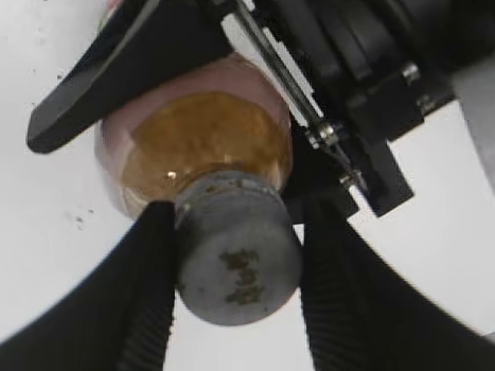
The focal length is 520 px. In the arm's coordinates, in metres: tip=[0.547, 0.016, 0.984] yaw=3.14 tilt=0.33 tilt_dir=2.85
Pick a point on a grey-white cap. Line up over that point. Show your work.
Grey-white cap: pixel (235, 263)
Going straight down, the gripper lands at: (241, 243)
Gap right in the picture ~ -0.005 m
Gap up in the picture ~ 0.006 m (measured in the arm's xy plane; from this camera angle, the point appears below the landing spot)
Picture right, in the arm's axes = (cos(yaw), sin(yaw)) = (cos(3.14), sin(3.14)) = (-1.000, 0.002)
Picture up, in the arm's axes = (-sin(yaw), cos(yaw)) = (-0.002, -1.000)
Move = gap right * picture right + gap up * picture up = -0.005 * (-1.000, 0.002) + 0.006 * (-0.002, -1.000) = (0.005, -0.006) m
New position = tip + move = (0.547, 0.016) + (0.005, -0.006) = (0.552, 0.010) m
Length of the move = sqrt(0.005**2 + (-0.006)**2) = 0.008 m
Lined up to begin with (within 0.02 m)? 0.008 < 0.02, so yes
